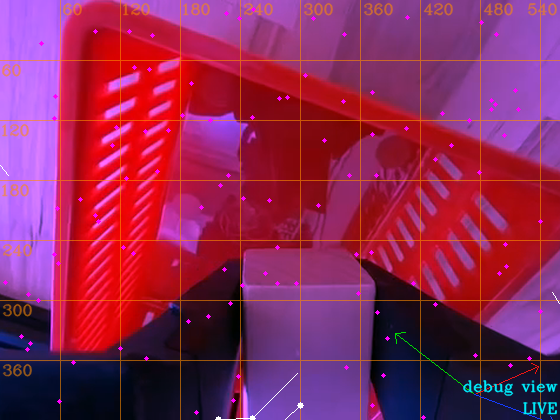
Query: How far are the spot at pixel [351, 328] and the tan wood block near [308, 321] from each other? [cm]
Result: 1.0 centimeters
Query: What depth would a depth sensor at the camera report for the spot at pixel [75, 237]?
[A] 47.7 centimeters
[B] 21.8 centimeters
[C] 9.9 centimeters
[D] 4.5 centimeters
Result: [C] 9.9 centimeters
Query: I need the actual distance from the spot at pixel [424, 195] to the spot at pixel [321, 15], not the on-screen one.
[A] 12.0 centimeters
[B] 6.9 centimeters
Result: [B] 6.9 centimeters
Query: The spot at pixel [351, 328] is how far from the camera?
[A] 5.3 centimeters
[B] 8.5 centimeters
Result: [B] 8.5 centimeters
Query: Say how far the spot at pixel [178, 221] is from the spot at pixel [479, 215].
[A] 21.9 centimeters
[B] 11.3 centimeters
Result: [B] 11.3 centimeters
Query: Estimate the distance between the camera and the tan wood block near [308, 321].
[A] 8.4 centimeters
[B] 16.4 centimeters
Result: [A] 8.4 centimeters
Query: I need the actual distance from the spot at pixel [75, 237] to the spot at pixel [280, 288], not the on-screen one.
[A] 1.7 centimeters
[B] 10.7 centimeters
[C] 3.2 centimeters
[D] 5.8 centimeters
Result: [D] 5.8 centimeters
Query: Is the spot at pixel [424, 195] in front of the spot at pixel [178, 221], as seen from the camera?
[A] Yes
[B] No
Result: [A] Yes
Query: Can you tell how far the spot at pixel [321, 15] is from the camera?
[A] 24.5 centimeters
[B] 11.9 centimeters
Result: [B] 11.9 centimeters
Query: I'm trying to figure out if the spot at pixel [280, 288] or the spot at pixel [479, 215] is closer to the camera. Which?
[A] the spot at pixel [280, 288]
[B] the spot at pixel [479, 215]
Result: [A] the spot at pixel [280, 288]
